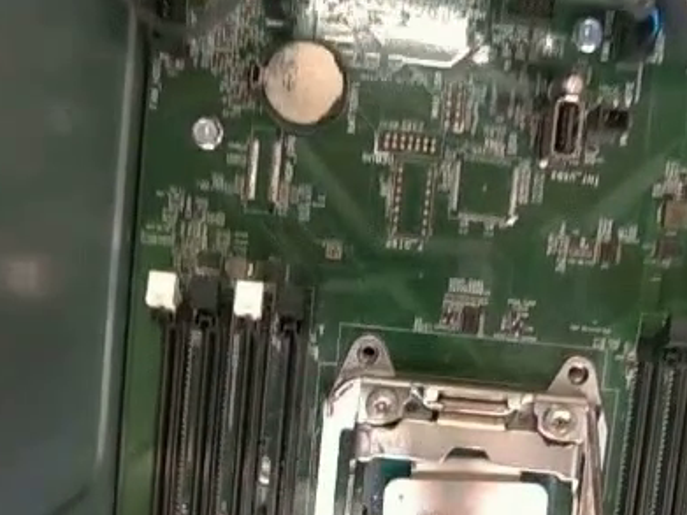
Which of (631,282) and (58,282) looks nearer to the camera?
(58,282)

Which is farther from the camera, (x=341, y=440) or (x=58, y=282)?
(x=341, y=440)

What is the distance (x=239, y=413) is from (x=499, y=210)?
0.287 ft

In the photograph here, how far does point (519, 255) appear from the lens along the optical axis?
0.183 m

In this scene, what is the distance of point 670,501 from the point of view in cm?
17.7

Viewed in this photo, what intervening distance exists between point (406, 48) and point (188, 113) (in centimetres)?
5.9

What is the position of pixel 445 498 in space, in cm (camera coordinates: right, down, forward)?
(2.6, 6.3, 17.5)

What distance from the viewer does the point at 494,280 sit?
183mm

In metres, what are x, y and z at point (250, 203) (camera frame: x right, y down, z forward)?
(-0.024, -0.014, 0.187)

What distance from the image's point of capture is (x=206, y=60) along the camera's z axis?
0.616 feet

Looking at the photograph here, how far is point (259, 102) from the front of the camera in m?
0.186

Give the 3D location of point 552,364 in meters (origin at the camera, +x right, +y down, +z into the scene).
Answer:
(0.057, 0.029, 0.182)

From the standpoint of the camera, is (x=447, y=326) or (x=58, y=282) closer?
(x=58, y=282)

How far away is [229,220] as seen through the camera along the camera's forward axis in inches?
7.36

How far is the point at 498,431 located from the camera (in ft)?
0.578

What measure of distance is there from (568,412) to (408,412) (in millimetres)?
42

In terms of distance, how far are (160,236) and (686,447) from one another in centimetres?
15.1

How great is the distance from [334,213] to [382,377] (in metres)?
0.045

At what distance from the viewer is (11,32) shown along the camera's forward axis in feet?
0.424

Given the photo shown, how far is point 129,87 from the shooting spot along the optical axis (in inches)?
7.20

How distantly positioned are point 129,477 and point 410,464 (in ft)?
0.246
